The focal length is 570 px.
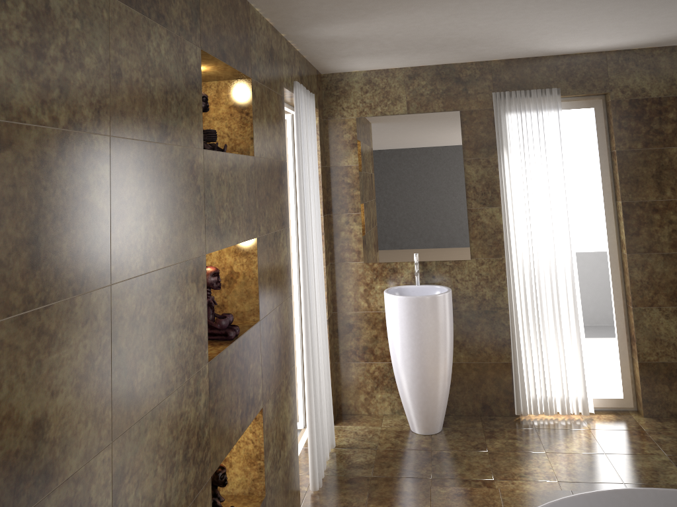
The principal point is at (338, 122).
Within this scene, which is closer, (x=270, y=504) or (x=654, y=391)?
(x=270, y=504)

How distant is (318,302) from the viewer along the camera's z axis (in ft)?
11.4

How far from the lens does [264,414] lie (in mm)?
2457

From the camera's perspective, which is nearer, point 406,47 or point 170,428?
point 170,428

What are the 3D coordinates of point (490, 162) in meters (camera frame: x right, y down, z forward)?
(1.10, 0.29, 4.13)

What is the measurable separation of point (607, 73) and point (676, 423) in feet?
7.69

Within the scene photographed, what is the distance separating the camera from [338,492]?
10.0ft

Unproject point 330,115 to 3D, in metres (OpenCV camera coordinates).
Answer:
(-0.06, -0.05, 4.35)

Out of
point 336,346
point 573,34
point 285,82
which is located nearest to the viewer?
point 285,82

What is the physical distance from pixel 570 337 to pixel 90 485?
346 cm

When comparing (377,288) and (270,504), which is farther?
(377,288)

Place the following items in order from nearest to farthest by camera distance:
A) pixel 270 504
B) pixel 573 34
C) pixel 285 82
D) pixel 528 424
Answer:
pixel 270 504
pixel 285 82
pixel 573 34
pixel 528 424

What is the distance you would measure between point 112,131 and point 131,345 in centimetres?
54

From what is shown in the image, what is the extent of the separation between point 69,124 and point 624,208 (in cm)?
378

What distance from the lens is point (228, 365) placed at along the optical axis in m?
2.08

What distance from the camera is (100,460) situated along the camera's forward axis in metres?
1.28

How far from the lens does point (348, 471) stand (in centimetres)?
328

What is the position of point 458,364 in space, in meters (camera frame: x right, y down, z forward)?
(0.85, 1.71, 4.02)

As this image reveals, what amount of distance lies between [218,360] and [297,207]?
7.02ft

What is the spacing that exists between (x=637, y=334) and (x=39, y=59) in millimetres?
4080

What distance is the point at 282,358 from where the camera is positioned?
9.15 ft

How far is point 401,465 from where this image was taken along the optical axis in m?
3.33

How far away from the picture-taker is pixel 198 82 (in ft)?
6.50
